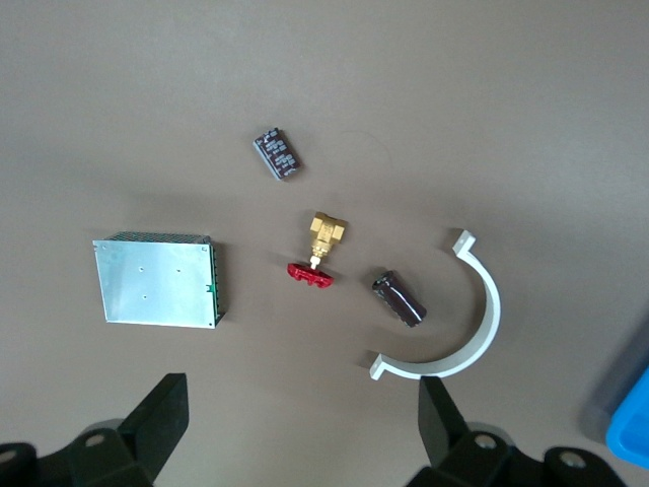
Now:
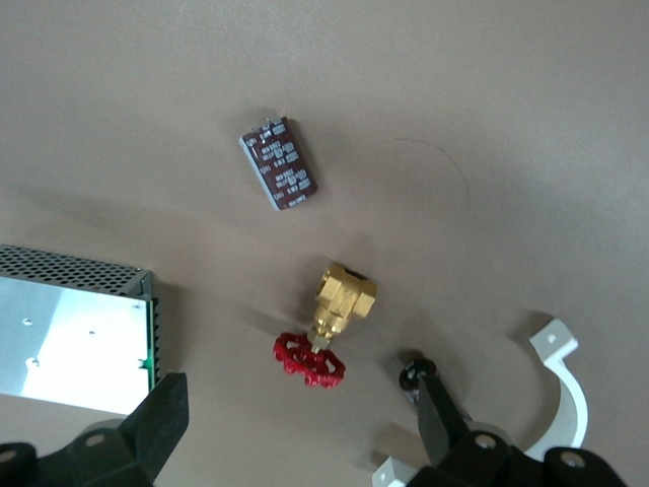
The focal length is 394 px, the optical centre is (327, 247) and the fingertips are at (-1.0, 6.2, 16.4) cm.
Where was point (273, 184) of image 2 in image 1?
[274, 164]
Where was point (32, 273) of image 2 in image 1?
[142, 240]
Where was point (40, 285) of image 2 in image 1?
[147, 243]
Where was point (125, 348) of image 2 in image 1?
[198, 278]
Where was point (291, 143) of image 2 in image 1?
[281, 140]
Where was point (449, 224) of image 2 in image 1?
[384, 180]
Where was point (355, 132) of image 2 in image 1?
[318, 131]
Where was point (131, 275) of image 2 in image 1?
[197, 237]
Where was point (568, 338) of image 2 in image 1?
[468, 237]
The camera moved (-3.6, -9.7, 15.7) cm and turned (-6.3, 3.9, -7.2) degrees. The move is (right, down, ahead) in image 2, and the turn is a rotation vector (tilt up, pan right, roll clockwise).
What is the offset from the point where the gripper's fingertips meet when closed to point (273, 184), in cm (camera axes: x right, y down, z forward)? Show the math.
Match in image 1: (274, 164)
Lens distortion: small
Corrected for the turn = (274, 164) rotated by (6.3, -3.9, 7.2) degrees = (258, 108)
Shift in y = 108 − 184 = -76 px
Pixels from centre = 108 − 247 = -139 px
Depth = (focal length × move down − pixels from centre × move ahead) ÷ shift = (394 × (-9.7) − (-139) × 15.7) ÷ (-76) = (-3821.8 − (-2182.3)) ÷ (-76) = -1639.5 ÷ (-76) = 21.6 cm
Right of the camera = (x − centre x) × depth ÷ focal length = (273 − 327) × 21.6 ÷ 394 = -3.0 cm
Down from the camera = (y − centre y) × depth ÷ focal length = (184 − 247) × 21.6 ÷ 394 = -3.5 cm
From the fingertips = (right, down, depth) − fingertips = (-3.0, -3.5, 21.6) − (-1.0, 6.2, 16.4) = (-2.0, -9.7, 5.2) cm
Between the fingers? no
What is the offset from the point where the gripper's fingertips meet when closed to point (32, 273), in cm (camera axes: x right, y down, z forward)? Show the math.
Match in image 1: (142, 240)
Lens distortion: small
Corrected for the turn = (142, 240) rotated by (6.3, -3.9, 7.2) degrees = (111, 169)
Shift in y = 169 − 273 = -104 px
Pixels from centre = 169 − 247 = -78 px
Depth = (focal length × move down − pixels from centre × move ahead) ÷ shift = (394 × (-9.7) − (-78) × 15.7) ÷ (-104) = (-3821.8 − (-1224.6)) ÷ (-104) = -2597.2 ÷ (-104) = 25.0 cm
Right of the camera ≈ -18.9 cm
Down from the camera ≈ 1.6 cm
From the fingertips = (right, down, depth) − fingertips = (-18.9, 1.6, 25.0) − (-1.0, 6.2, 16.4) = (-17.9, -4.6, 8.6) cm
Between the fingers? no
